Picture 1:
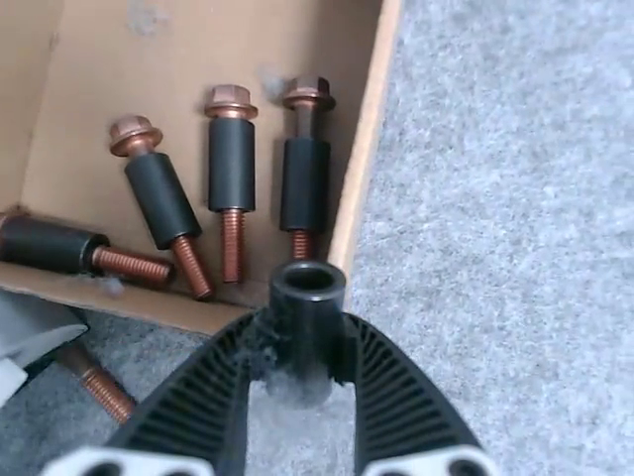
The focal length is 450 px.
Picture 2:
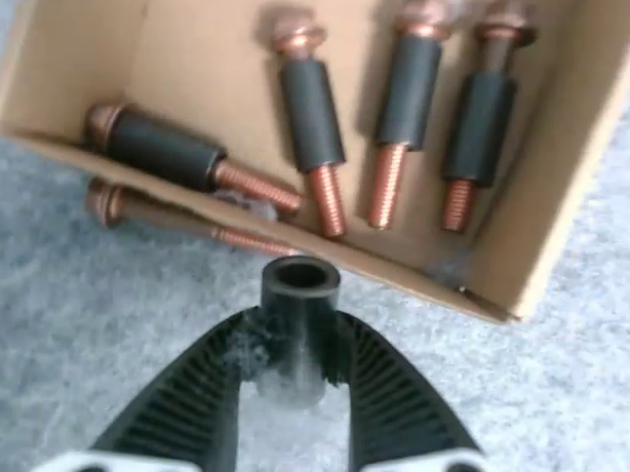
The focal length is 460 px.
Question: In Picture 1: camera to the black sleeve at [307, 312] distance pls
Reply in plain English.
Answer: The z-distance from the camera to the black sleeve at [307, 312] is 9.6 centimeters.

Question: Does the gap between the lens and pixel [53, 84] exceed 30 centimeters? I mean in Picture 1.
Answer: no

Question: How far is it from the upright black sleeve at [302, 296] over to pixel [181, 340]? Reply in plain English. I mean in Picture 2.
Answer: The estimated distance from pixel [181, 340] to the upright black sleeve at [302, 296] is 9.5 centimeters.

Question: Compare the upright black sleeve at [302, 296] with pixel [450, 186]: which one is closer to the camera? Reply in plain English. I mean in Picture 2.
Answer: From the camera's viewpoint, the closer of the upright black sleeve at [302, 296] and pixel [450, 186] is the upright black sleeve at [302, 296].

